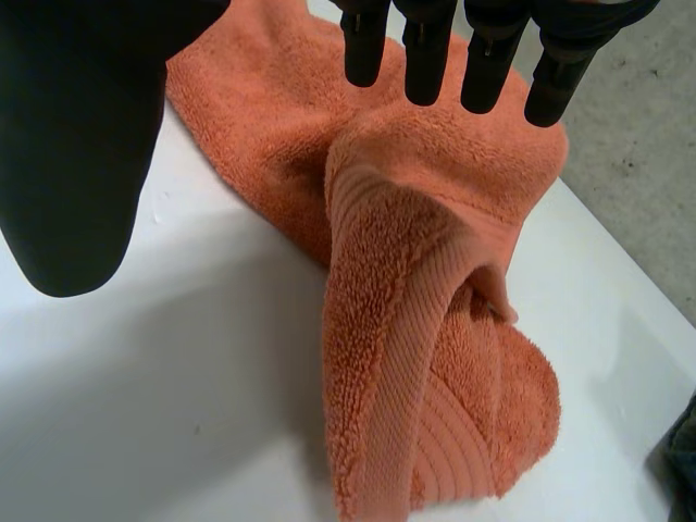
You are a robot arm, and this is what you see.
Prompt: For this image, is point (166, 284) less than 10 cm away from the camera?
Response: No

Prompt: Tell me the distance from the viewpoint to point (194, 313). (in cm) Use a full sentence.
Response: From the lens, point (194, 313) is about 17.0 cm away.

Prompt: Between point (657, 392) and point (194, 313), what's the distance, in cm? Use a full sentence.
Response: Point (657, 392) and point (194, 313) sit about 39.5 cm from each other.

